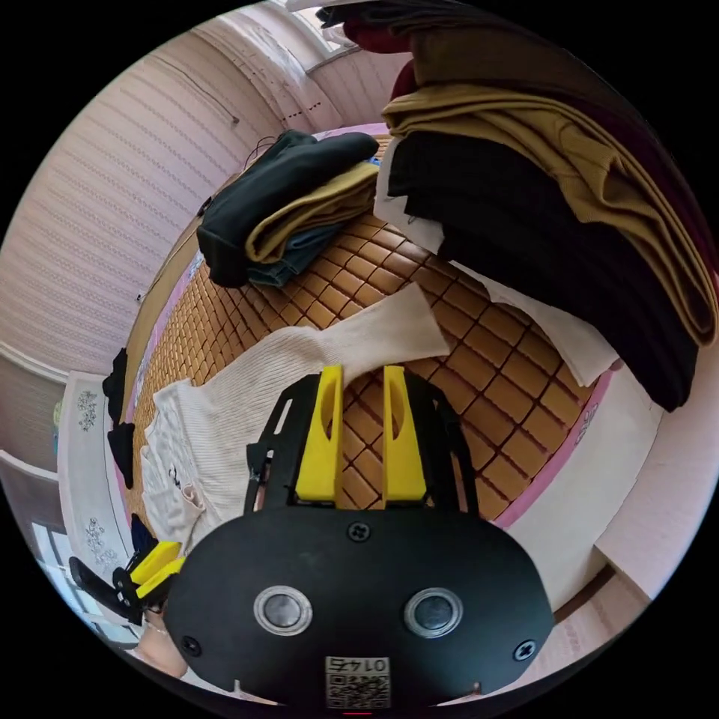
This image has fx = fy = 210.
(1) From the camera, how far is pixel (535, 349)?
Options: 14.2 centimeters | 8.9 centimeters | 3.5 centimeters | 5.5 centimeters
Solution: 14.2 centimeters
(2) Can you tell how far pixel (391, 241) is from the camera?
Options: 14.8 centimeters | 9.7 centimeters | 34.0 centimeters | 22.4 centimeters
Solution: 22.4 centimeters
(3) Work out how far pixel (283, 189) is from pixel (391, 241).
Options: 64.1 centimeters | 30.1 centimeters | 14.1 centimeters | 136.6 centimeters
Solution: 14.1 centimeters
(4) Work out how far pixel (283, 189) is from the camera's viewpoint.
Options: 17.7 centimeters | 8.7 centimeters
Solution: 17.7 centimeters
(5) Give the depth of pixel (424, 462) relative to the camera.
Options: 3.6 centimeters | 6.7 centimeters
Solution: 6.7 centimeters
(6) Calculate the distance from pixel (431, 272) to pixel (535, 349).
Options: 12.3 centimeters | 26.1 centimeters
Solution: 12.3 centimeters
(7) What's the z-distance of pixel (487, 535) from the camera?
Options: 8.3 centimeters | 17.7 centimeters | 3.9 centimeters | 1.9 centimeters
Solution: 3.9 centimeters
